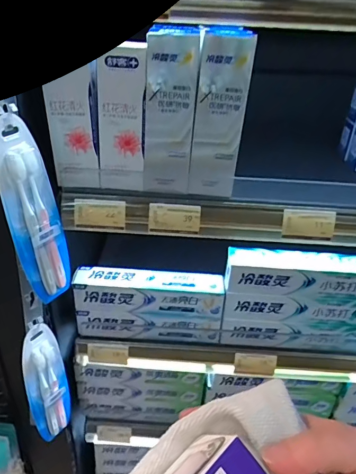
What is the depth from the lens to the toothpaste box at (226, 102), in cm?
47.6
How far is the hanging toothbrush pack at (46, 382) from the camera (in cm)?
62.9
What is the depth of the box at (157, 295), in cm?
62.7
